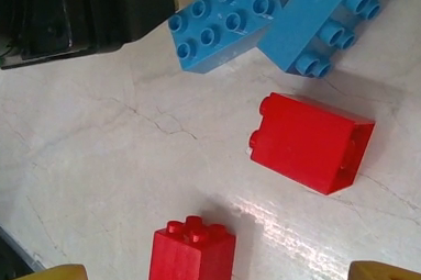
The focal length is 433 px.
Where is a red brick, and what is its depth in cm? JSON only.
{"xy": [189, 268], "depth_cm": 21.3}
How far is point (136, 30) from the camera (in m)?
0.20
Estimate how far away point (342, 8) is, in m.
0.17
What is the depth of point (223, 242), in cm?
22.4
